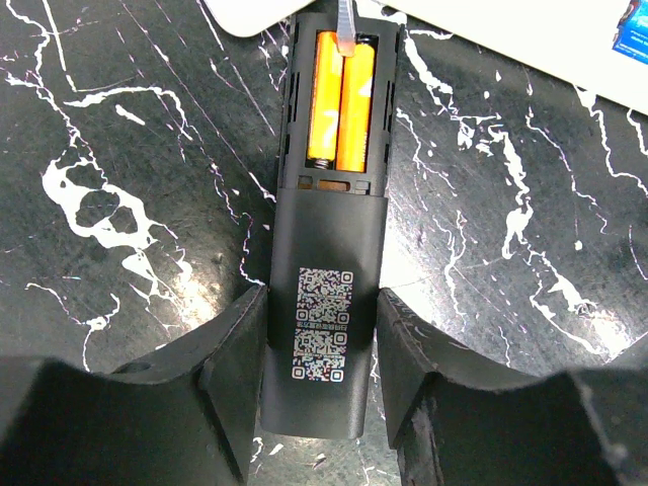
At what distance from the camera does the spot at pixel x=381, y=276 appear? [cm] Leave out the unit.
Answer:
15.7
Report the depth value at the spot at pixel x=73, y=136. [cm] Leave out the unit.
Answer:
13.9
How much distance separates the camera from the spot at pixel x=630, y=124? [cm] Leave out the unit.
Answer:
16.1
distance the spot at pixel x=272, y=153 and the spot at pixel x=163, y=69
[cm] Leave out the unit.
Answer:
4.8
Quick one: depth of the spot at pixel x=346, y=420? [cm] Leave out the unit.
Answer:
14.2
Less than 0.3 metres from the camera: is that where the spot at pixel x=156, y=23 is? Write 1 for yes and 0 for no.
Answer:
1
